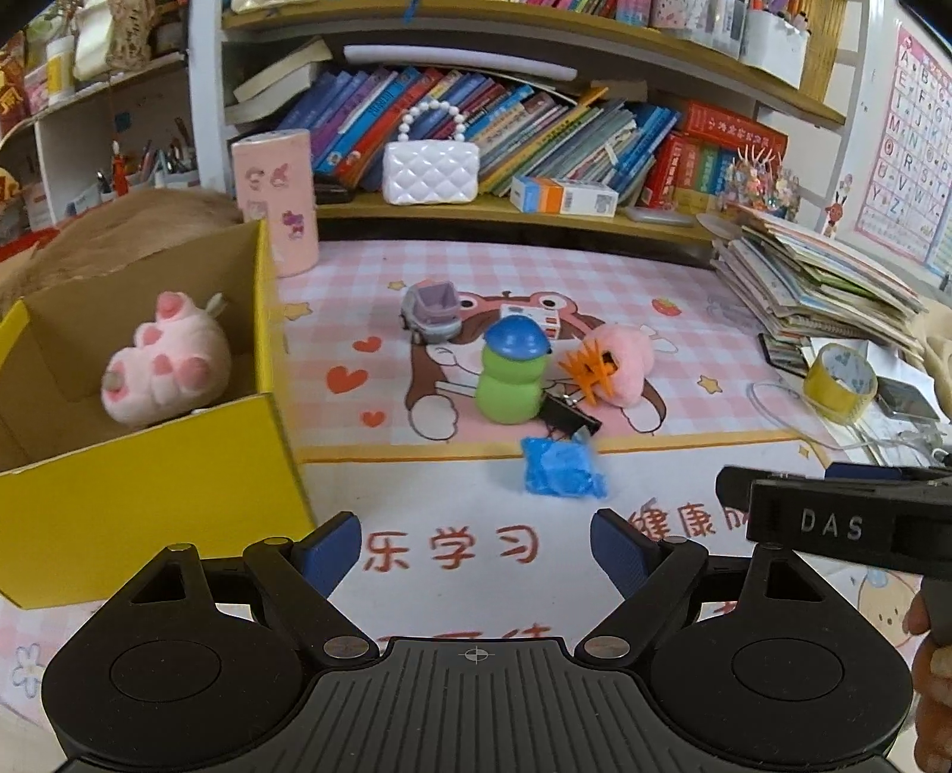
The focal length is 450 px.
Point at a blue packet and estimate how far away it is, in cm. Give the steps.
Location: (560, 468)
Opposite edges: (563, 496), (565, 440)
Span in the image = √((565 - 563)² + (496 - 440)²) = 56 px
Actual span ≈ 3.4 cm
Depth = focal length × actual span / span in the image = 450 × 3.4 / 56 = 27.3 cm
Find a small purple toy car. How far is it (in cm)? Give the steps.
Location: (431, 304)
Opposite edges: (427, 280), (433, 343)
Span in the image = √((433 - 427)² + (343 - 280)²) = 63 px
Actual span ≈ 5.3 cm
Depth = focal length × actual span / span in the image = 450 × 5.3 / 63 = 37.9 cm
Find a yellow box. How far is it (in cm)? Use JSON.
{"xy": [117, 484], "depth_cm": 13.5}
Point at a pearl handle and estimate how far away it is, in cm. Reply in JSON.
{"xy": [424, 106], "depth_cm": 46.5}
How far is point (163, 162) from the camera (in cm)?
55.6
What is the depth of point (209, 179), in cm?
44.7
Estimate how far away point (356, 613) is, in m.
0.204
